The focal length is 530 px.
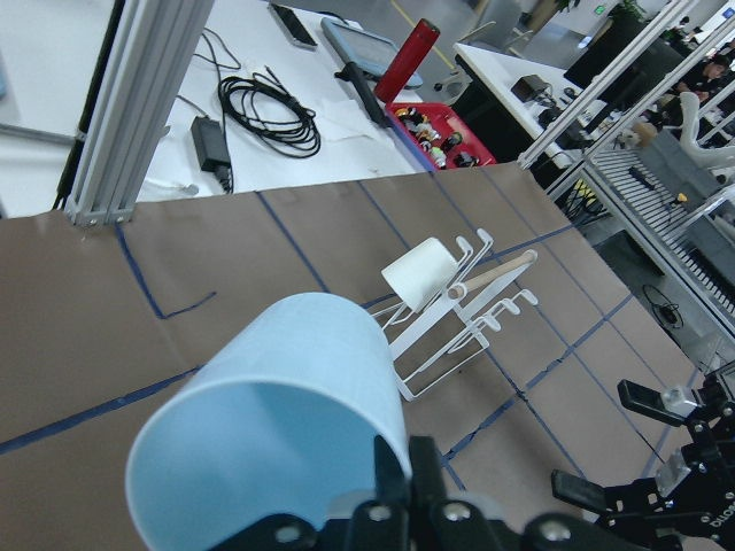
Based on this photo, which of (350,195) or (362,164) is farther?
(362,164)

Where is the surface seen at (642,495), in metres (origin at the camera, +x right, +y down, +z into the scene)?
(0.189, 0.151, 0.369)

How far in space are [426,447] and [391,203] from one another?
877 millimetres

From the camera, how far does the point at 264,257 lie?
74.1cm

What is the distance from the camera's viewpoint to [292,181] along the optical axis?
1.01m

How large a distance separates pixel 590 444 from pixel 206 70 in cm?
100.7

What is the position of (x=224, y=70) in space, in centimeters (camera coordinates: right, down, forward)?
(-30.3, -43.1, 110.7)

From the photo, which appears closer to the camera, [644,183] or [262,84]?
[262,84]

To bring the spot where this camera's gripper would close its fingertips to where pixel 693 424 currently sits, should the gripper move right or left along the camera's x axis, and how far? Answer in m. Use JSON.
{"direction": "right", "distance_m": 0.189}

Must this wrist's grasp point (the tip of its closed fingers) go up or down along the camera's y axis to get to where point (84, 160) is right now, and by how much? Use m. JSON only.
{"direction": "up", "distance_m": 0.179}

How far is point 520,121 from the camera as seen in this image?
2020mm

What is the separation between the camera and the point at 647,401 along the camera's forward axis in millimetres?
335

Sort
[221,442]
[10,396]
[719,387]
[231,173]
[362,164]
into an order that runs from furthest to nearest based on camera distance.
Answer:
[362,164], [231,173], [10,396], [719,387], [221,442]

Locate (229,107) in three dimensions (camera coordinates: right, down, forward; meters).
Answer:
(-0.272, -0.329, 1.026)

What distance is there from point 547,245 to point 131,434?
1039 millimetres

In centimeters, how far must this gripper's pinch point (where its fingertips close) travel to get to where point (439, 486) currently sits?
3.4

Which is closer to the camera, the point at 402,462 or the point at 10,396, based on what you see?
the point at 402,462

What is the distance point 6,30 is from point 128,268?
538 mm

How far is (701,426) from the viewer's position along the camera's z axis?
330mm

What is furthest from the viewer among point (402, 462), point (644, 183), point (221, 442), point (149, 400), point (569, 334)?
point (644, 183)

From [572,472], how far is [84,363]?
701 mm

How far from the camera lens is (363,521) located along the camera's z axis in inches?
4.36

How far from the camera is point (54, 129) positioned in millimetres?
771

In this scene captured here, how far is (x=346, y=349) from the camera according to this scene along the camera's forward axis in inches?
6.20

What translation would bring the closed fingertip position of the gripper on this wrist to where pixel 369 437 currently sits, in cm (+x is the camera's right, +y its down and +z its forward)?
(-1.3, 0.0, 3.0)

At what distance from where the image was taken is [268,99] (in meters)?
1.12

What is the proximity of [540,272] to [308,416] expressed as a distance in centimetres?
105.5
